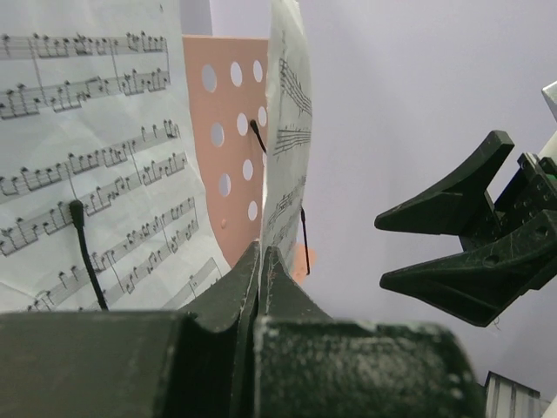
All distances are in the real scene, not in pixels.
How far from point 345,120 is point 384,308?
46.8cm

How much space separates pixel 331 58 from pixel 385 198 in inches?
12.29

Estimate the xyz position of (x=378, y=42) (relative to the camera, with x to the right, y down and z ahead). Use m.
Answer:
(0.192, -0.322, 0.641)

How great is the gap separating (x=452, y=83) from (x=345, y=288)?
53.6 centimetres

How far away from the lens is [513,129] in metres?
0.57

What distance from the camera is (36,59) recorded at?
0.462ft

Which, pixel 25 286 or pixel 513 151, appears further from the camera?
pixel 513 151

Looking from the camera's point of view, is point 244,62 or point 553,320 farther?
point 553,320

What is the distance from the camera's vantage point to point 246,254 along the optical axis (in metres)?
0.13

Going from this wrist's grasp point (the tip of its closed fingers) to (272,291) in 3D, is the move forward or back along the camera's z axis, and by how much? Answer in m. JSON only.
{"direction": "back", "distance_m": 0.057}

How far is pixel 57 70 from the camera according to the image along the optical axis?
15.0 cm

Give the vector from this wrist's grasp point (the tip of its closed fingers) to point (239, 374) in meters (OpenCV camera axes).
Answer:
(-0.001, 0.011, -0.091)

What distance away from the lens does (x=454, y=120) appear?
0.62 metres

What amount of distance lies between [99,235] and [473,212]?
280 mm

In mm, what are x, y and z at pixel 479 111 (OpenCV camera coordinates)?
(355, -178, 592)

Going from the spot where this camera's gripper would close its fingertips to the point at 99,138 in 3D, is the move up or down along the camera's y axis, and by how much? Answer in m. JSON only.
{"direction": "up", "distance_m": 0.056}

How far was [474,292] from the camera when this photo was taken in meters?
0.23

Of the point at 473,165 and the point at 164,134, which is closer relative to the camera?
the point at 164,134

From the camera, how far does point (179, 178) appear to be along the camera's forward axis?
235mm

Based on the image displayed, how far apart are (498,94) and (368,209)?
0.33 metres

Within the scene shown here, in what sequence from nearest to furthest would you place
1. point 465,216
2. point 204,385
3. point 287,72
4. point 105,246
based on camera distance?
1. point 204,385
2. point 287,72
3. point 105,246
4. point 465,216

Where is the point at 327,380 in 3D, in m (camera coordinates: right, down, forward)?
(0.005, 0.015, 0.030)

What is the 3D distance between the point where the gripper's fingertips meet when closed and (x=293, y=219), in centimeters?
3.0

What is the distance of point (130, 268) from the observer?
0.650 ft

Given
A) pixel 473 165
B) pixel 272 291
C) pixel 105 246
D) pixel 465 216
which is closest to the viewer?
pixel 272 291

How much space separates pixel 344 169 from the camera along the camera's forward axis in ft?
2.53

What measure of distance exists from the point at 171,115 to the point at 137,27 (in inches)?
2.12
